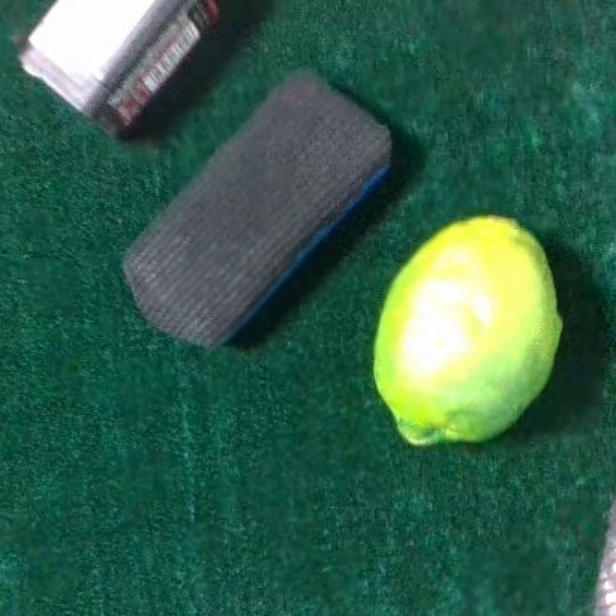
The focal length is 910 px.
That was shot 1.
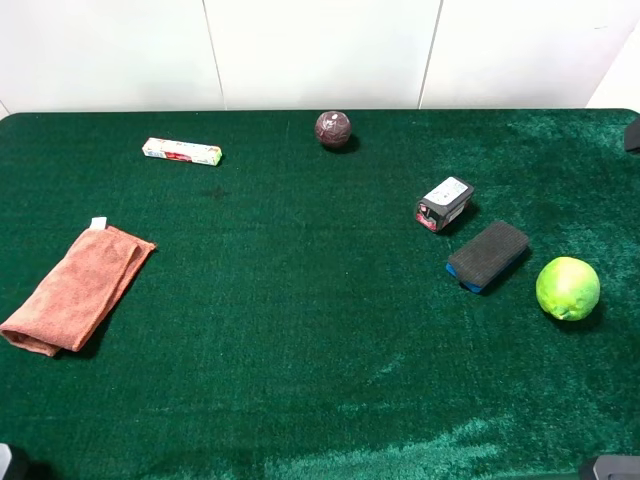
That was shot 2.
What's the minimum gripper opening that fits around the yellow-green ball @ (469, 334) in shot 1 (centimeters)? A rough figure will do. Approximately 6 centimetres.
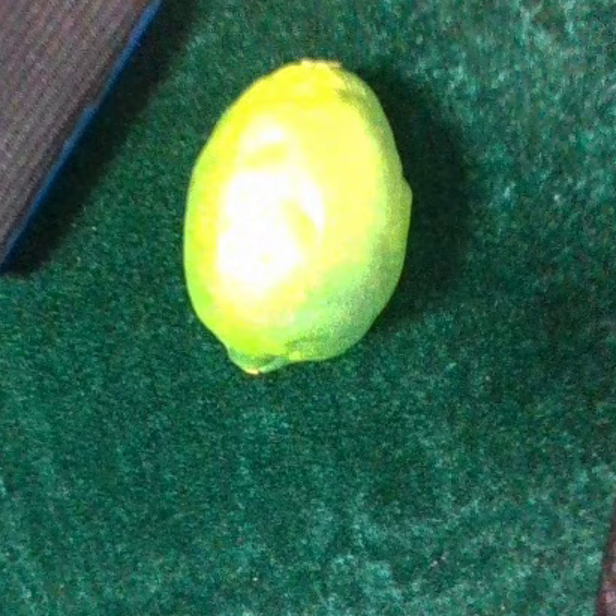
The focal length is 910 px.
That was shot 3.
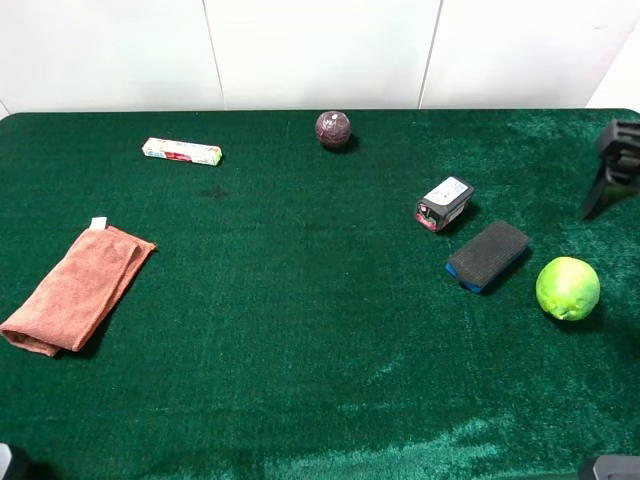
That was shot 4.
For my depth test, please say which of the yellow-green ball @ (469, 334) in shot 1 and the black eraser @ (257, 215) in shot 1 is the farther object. That would be the black eraser.
